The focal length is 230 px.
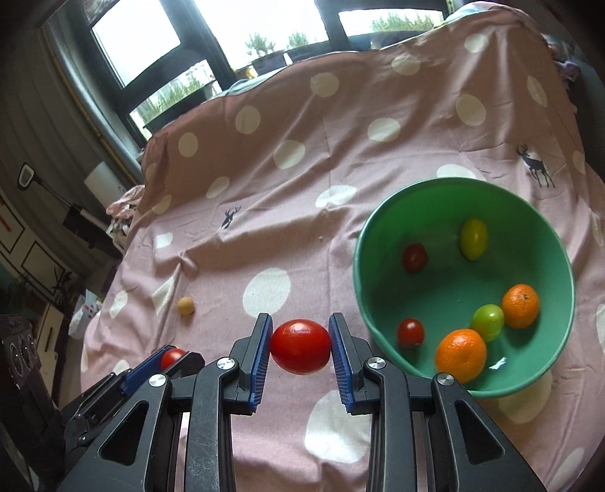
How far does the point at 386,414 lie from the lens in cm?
5.4

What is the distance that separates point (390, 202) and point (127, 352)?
46.0 cm

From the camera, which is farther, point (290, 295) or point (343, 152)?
point (343, 152)

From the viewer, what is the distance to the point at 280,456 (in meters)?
0.144

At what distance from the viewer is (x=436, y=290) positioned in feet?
0.697

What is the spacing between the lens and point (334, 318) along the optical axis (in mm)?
115

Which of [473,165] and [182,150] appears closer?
[473,165]

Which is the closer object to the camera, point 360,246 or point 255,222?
point 360,246

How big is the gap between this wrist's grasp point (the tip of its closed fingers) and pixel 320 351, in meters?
0.028

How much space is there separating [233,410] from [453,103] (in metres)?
0.549

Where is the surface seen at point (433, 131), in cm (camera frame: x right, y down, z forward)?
(25.7, -24.9, 35.0)

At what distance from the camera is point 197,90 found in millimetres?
916

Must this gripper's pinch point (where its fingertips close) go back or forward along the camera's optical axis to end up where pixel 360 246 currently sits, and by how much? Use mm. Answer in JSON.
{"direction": "forward", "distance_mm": 52}

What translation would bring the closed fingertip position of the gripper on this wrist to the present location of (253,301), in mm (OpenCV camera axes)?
(-63, 16, 162)

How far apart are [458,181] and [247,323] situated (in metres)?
0.288

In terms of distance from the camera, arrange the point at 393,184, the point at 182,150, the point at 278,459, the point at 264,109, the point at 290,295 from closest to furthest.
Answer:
the point at 278,459 → the point at 290,295 → the point at 393,184 → the point at 264,109 → the point at 182,150

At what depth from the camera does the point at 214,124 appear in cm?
49.2

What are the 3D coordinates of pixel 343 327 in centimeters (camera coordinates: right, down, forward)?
(2.0, 3.2, 10.4)

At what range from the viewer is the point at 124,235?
626 mm

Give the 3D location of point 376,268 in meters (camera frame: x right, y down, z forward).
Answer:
(0.072, 0.008, 0.217)

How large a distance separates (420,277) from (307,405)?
6.78 inches

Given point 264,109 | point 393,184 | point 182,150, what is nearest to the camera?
point 393,184

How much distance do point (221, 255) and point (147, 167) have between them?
0.487 metres

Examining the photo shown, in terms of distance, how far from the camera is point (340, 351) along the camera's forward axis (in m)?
0.089

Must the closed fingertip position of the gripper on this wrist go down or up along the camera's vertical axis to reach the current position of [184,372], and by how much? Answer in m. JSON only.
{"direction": "down", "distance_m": 0.038}

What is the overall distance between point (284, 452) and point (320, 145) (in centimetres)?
47.9

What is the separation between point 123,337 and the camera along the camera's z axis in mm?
330
